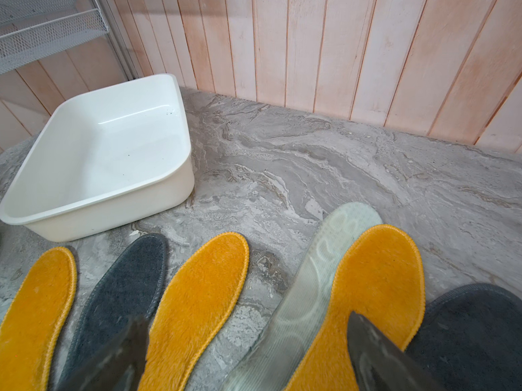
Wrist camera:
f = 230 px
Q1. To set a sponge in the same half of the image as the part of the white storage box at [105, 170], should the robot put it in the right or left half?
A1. Left.

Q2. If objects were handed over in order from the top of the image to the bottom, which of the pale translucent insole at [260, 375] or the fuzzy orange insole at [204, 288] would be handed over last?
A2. The pale translucent insole.

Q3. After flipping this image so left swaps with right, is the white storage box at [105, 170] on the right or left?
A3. Right.

